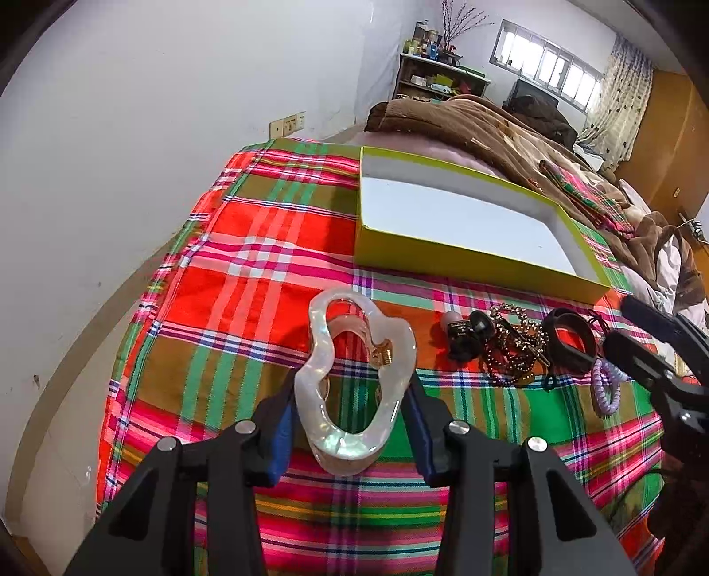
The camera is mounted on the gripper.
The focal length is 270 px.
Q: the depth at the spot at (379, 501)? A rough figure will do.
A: Relative to the camera, the spot at (379, 501) sits at a depth of 4 in.
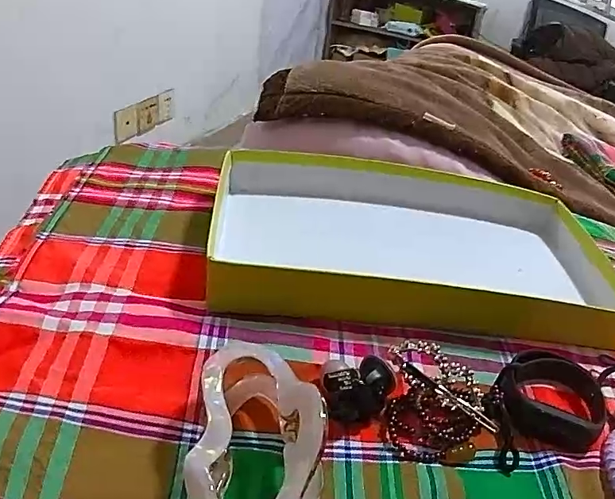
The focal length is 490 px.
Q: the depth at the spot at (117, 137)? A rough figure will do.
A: Relative to the camera, the spot at (117, 137) sits at a depth of 46 in.
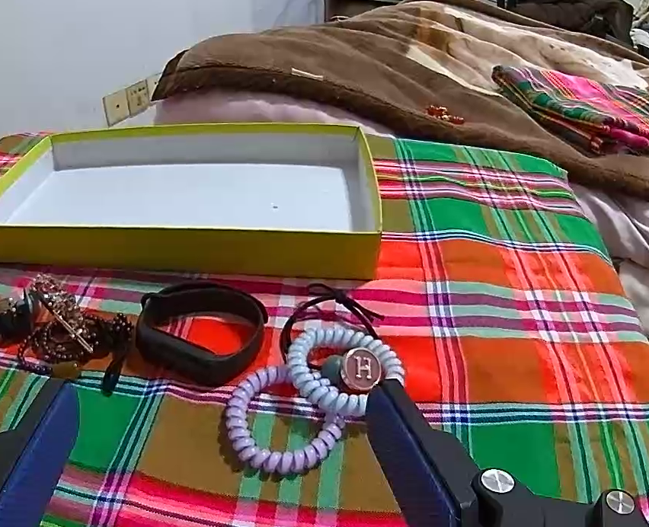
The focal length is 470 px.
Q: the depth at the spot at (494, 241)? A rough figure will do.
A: Relative to the camera, the spot at (494, 241) sits at a depth of 12 in.
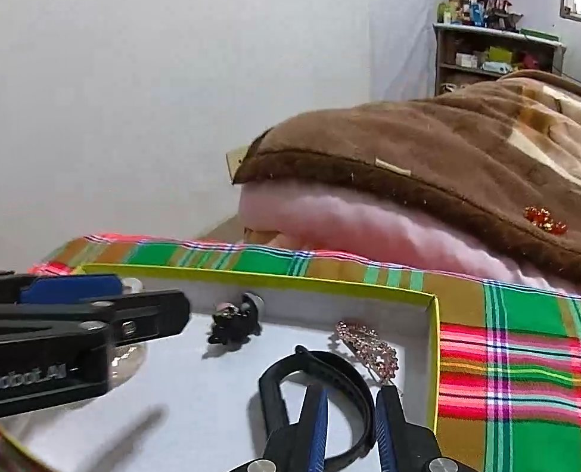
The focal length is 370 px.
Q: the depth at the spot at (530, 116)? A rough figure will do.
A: Relative to the camera, the spot at (530, 116) sits at a depth of 22 in.
